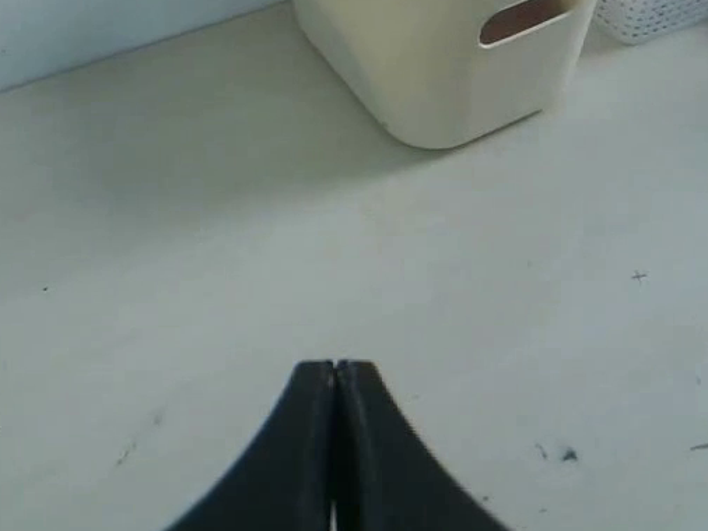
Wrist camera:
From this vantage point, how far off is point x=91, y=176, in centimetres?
approximately 50.3 cm
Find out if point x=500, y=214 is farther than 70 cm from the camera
nope
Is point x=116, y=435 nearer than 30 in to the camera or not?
yep
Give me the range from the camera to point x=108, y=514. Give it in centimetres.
approximately 36.5 cm
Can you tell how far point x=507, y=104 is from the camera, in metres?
approximately 0.478 m
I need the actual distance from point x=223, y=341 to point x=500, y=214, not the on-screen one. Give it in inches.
approximately 7.8 in
